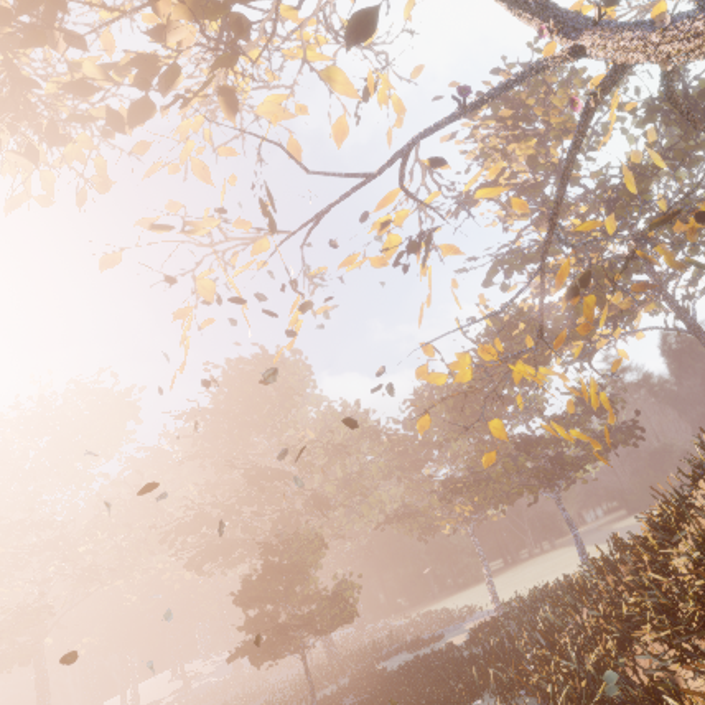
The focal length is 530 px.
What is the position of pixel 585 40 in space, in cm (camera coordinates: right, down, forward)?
(465, -624, 947)

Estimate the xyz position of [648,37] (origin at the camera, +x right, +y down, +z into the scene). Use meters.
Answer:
(5.20, -5.56, 8.21)

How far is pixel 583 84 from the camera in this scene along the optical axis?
108 feet

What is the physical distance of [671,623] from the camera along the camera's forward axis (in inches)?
478

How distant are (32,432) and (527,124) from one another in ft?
179

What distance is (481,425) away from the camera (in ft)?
138

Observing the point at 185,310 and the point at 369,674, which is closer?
the point at 185,310

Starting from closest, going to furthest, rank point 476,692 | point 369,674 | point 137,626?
point 476,692
point 369,674
point 137,626

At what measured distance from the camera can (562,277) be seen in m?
14.2

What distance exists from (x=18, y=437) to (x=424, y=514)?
3986cm

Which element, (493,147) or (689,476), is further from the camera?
(493,147)

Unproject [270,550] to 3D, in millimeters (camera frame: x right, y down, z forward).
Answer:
(-4407, 11295, 32634)

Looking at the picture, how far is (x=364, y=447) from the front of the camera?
5272cm

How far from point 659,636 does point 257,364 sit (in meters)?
39.8

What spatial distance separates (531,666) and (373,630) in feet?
180

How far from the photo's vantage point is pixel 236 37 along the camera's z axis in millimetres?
11011

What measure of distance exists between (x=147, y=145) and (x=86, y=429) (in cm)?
4961

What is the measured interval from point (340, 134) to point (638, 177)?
2286 centimetres

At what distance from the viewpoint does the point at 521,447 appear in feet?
122

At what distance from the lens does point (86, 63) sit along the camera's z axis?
15.0 meters

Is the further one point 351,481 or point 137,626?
point 137,626

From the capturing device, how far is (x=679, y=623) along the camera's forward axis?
1148 cm

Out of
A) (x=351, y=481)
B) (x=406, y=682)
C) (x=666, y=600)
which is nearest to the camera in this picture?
(x=666, y=600)
